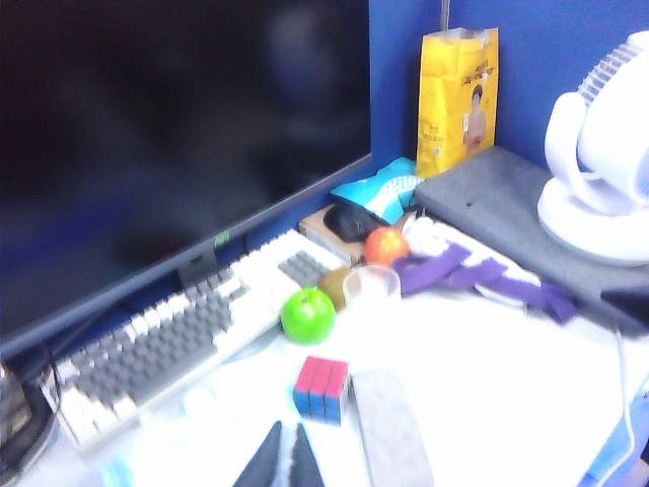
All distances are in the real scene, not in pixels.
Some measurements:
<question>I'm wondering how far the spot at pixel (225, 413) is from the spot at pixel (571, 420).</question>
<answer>Approximately 41.0 cm.</answer>
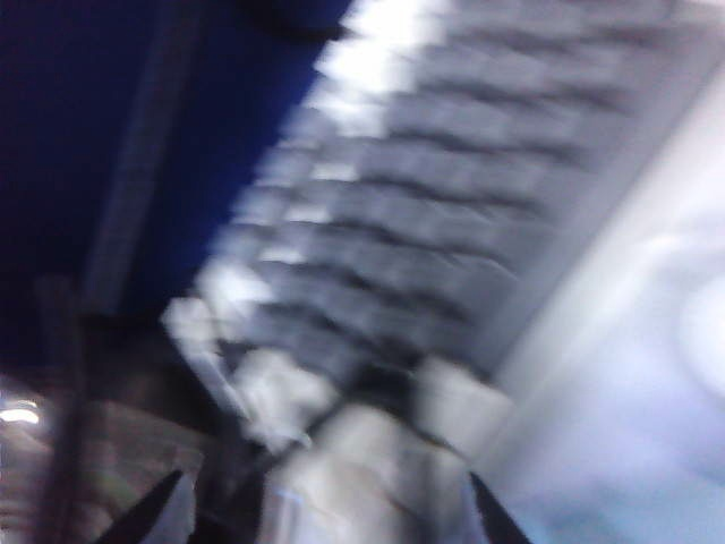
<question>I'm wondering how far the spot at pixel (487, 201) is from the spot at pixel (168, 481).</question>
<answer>Approximately 11.4 cm.</answer>
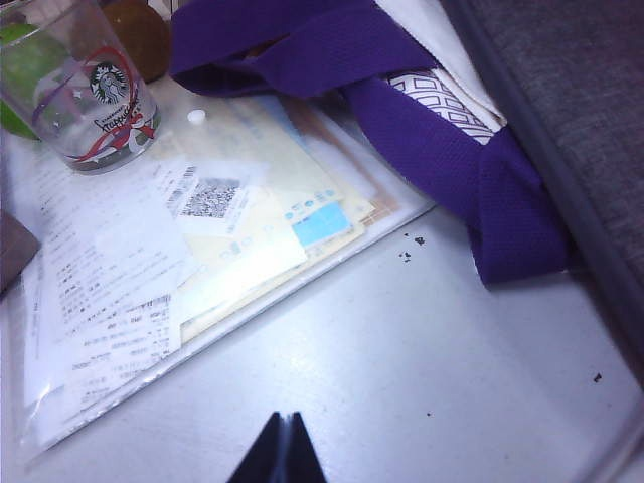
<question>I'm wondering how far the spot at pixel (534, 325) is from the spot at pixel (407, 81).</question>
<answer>Approximately 12.4 cm.</answer>
